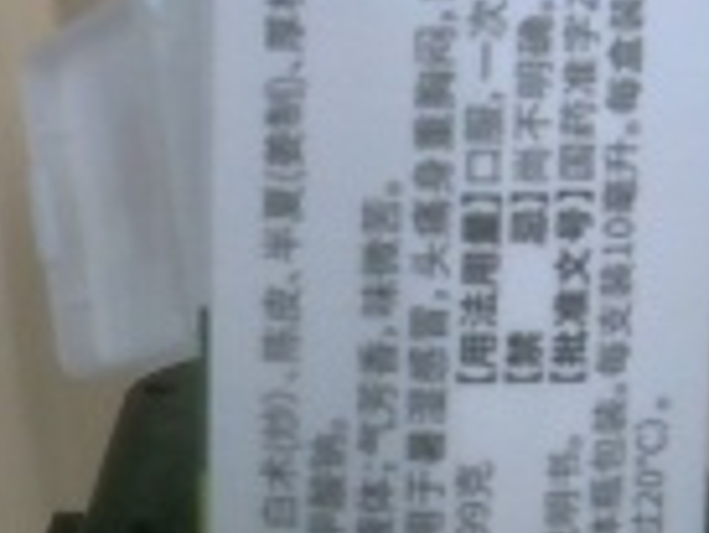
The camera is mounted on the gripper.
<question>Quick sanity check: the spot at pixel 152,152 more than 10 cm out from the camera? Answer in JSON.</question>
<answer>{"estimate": true}</answer>
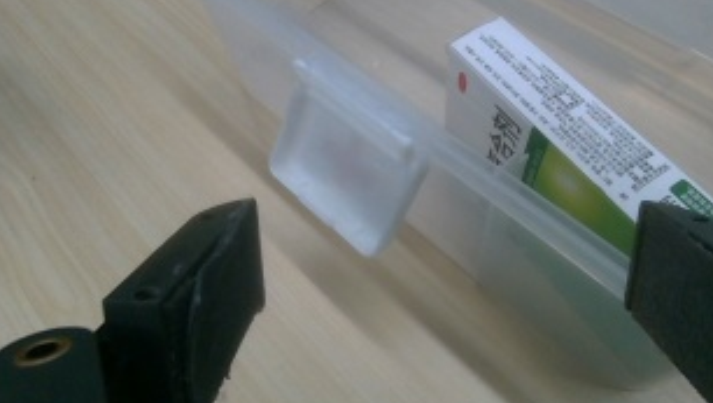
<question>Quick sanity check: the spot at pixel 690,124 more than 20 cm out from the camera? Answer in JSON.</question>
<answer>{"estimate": true}</answer>
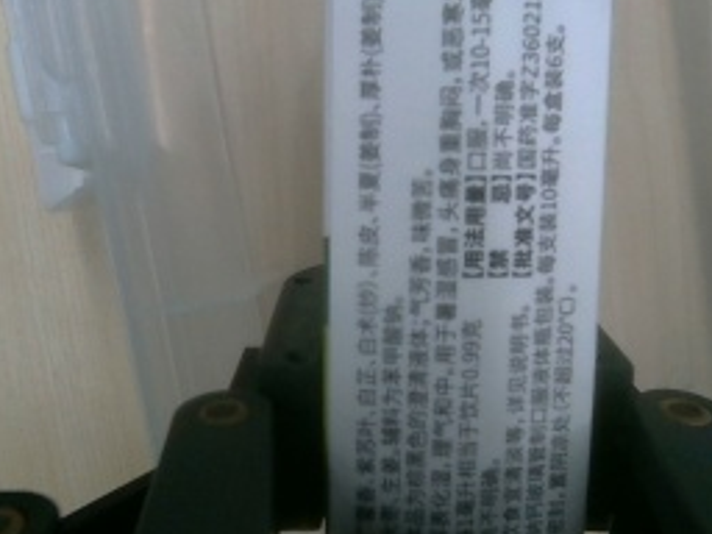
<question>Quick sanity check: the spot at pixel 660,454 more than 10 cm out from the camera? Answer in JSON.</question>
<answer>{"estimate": false}</answer>
